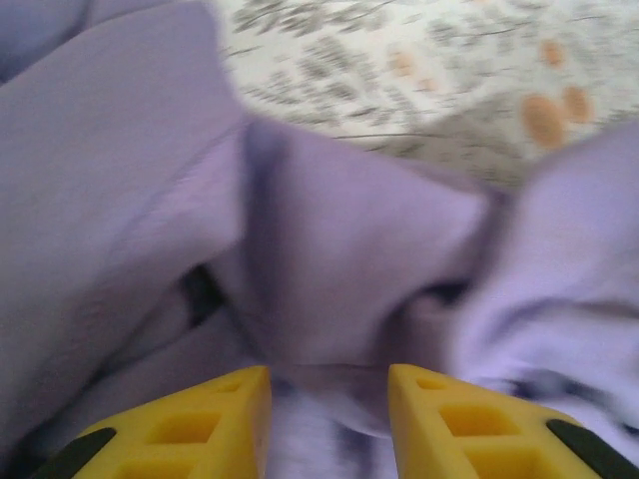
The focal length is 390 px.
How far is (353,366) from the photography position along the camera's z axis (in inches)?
4.69

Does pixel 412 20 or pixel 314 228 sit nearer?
pixel 314 228

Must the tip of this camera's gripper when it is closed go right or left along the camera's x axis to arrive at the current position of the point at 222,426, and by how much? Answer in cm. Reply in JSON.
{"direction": "left", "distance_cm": 1.9}

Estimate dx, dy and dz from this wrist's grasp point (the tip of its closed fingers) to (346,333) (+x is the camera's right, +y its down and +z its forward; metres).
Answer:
(0.005, -0.006, 0.023)

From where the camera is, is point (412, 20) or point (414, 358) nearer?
point (414, 358)

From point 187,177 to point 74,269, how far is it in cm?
3.4

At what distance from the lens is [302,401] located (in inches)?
5.09

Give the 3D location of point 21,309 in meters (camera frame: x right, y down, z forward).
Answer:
(-0.067, 0.016, 0.086)

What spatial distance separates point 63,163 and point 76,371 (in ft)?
0.168

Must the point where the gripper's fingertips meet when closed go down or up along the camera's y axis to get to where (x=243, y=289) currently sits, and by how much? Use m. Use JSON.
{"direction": "up", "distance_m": 0.018}

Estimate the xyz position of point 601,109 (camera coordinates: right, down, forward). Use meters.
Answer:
(0.198, -0.093, 0.273)

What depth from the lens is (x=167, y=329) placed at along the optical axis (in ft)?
0.374

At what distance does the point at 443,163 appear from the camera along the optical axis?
20.8 cm

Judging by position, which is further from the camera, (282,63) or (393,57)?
(393,57)

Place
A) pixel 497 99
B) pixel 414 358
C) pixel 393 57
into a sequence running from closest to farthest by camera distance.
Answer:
pixel 414 358 < pixel 393 57 < pixel 497 99

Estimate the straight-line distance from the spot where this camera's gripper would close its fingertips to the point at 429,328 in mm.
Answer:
35

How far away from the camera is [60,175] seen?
0.294 ft

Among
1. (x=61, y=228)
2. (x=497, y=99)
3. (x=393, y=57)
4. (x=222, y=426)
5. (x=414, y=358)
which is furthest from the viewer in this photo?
(x=497, y=99)

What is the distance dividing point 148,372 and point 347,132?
134mm

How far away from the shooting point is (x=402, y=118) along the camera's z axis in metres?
0.202

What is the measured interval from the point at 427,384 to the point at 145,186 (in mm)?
79

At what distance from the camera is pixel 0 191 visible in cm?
8.5

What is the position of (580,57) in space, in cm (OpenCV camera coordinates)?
(18.4, -13.0, 27.4)

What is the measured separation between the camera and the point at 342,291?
0.117 metres

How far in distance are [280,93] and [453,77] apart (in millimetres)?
108

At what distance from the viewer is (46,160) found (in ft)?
0.293
